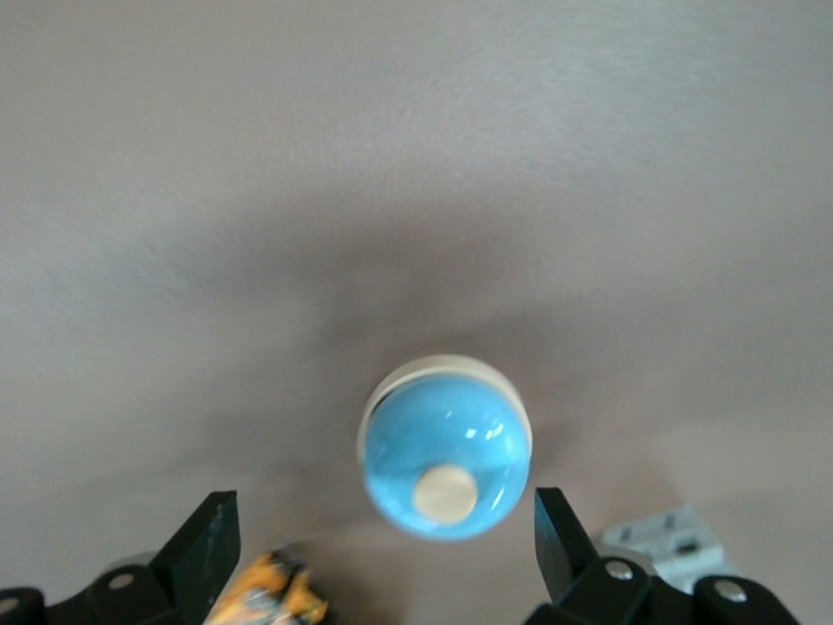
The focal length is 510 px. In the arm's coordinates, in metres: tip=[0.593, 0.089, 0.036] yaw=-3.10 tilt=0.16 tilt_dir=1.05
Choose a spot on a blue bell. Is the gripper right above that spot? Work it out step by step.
Blue bell: pixel (447, 449)
Where the gripper would land: (386, 497)
Error right in the image ≈ 0.020 m
Error up in the image ≈ 0.018 m
Image right, in the arm's axes = (cos(yaw), sin(yaw)) = (cos(-3.10), sin(-3.10)) = (-0.999, -0.042)
Image up, in the arm's axes = (-sin(yaw), cos(yaw)) = (0.042, -0.999)
Move = error right · image right + error up · image up = 0.020 · (-0.999, -0.042) + 0.018 · (0.042, -0.999) = (-0.019, -0.019) m
Target = tip + move = (0.593, 0.089) + (-0.019, -0.019) = (0.574, 0.070) m
Length of the move = √((-0.019)² + (-0.019)²) = 0.027 m
Lined up (within 0.02 m)? 0.027 ≥ 0.02, so no
